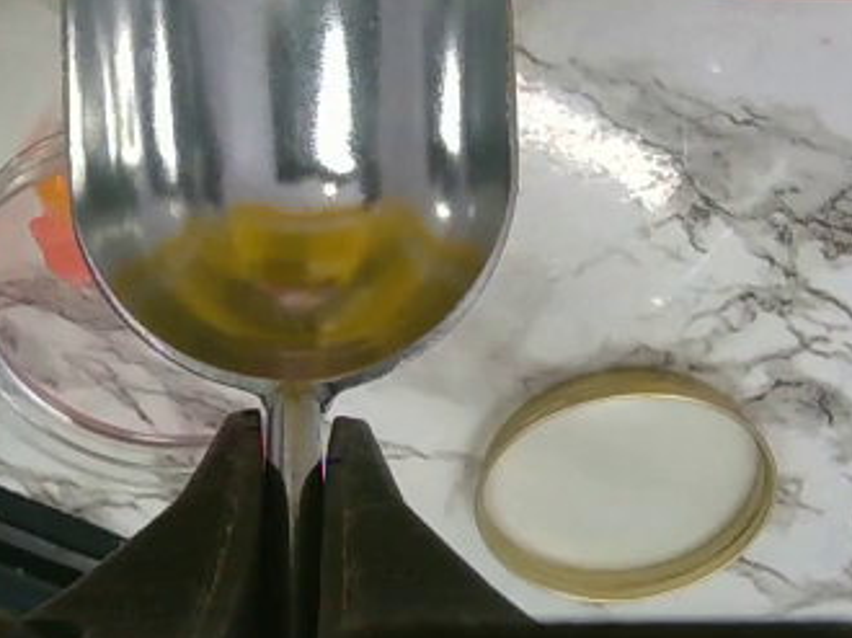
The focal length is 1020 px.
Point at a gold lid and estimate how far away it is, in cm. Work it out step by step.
Pixel: (626, 486)
Edge pixels: (476, 503), (776, 466)
Size in pixels = sqrt((776 - 476)**2 + (503 - 466)**2) = 302 px
Real size ~ 8.8 cm
Distance = focal length * real size / size in pixels = 1020 * 8.8 / 302 = 29.7 cm
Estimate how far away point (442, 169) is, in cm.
12.4
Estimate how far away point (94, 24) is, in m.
0.129
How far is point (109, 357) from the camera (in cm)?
28.8
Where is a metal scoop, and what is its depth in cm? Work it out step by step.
Pixel: (290, 16)
Edge pixels: (65, 95), (512, 95)
Size in pixels = 512 - 65 = 447 px
Real size ~ 5.7 cm
Distance = focal length * real size / size in pixels = 1020 * 5.7 / 447 = 13.0 cm
